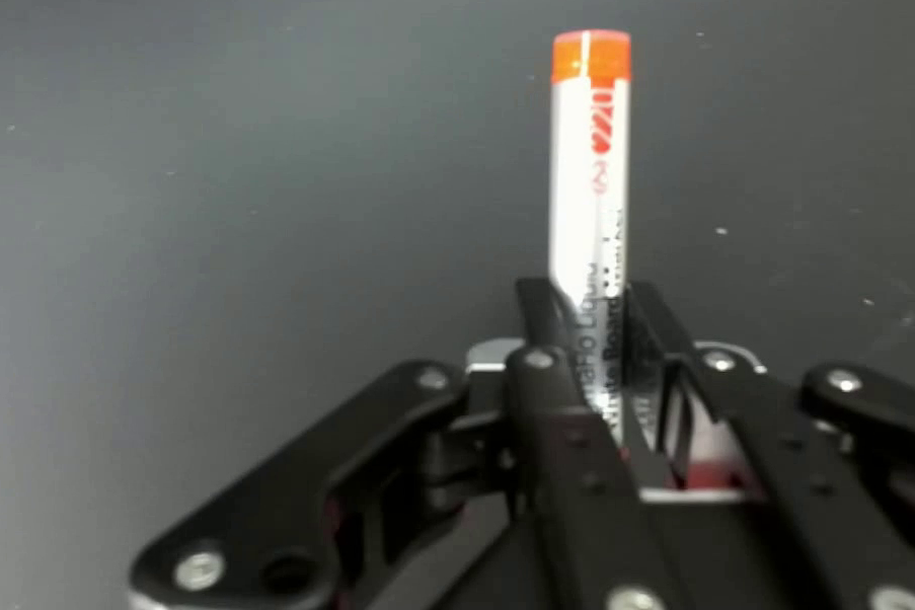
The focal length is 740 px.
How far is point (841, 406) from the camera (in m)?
0.115
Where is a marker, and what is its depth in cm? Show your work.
Pixel: (590, 51)
Edges: (549, 235), (624, 236)
Apparent span = √((624 - 549)² + (236 - 235)²) = 75 px
True span ≈ 1.7 cm
Distance from the camera = focal length × true span / apparent span = 740 × 1.7 / 75 = 16.8 cm
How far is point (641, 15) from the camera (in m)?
0.268
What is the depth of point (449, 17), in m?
0.254
